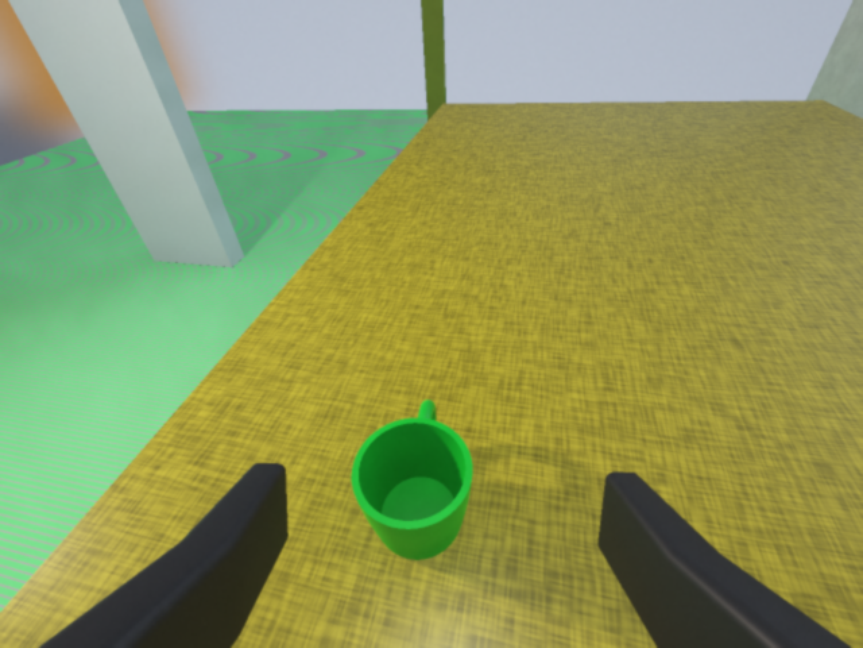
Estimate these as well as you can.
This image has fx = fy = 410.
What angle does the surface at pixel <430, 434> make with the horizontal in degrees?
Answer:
86
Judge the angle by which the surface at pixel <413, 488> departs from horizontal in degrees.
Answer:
0
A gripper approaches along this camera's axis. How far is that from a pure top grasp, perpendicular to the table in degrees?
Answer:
50
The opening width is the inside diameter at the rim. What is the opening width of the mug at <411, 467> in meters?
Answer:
0.064
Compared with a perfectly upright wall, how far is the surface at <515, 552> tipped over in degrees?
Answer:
90
